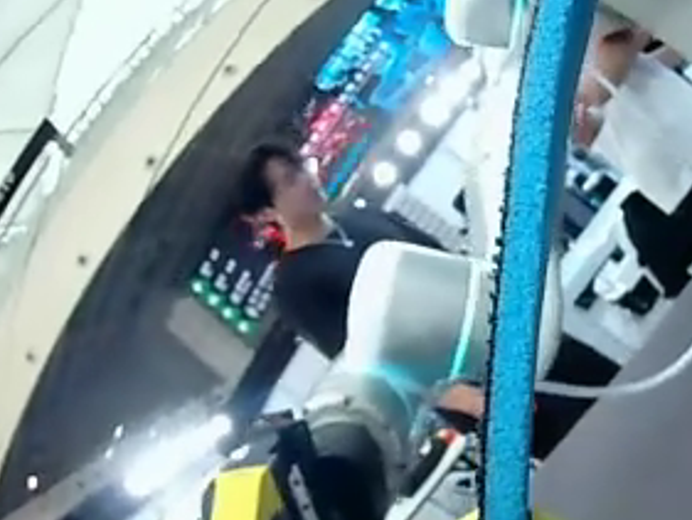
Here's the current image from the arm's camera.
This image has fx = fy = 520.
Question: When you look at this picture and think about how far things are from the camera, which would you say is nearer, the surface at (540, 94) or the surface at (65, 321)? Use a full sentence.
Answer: Of the surface at (65, 321) and the surface at (540, 94), the one nearer the lens is the surface at (540, 94).

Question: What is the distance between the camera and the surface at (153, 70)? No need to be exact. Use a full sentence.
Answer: From the lens, the surface at (153, 70) is about 556 cm away.

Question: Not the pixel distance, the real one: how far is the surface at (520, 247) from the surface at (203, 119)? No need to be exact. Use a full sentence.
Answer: The estimated distance from the surface at (203, 119) to the surface at (520, 247) is 609 cm.

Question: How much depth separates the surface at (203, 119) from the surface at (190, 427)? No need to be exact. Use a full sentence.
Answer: Seen from the camera, the surface at (190, 427) lies further off than the surface at (203, 119) by about 91 cm.

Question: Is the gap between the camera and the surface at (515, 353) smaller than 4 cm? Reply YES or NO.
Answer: NO

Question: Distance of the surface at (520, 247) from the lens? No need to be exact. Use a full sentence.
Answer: The camera's distance to the surface at (520, 247) comes out to 6 cm.

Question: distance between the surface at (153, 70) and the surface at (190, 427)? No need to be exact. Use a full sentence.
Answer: From the surface at (153, 70) to the surface at (190, 427) it is 443 cm.

